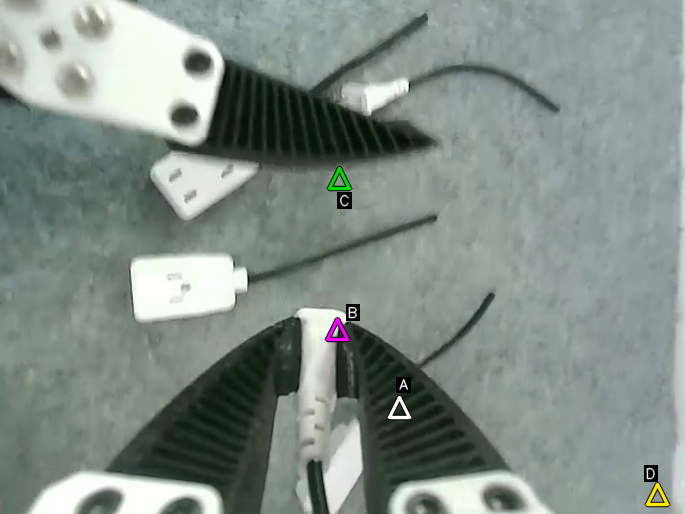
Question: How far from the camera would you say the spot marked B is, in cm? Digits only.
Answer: 13.2

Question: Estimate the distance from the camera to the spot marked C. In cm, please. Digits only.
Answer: 28.0

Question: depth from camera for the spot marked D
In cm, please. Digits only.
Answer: 41.9

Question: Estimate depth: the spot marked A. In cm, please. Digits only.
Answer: 9.7

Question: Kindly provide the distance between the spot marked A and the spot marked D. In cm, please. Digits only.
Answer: 44.7

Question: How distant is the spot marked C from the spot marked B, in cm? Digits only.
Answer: 16.1

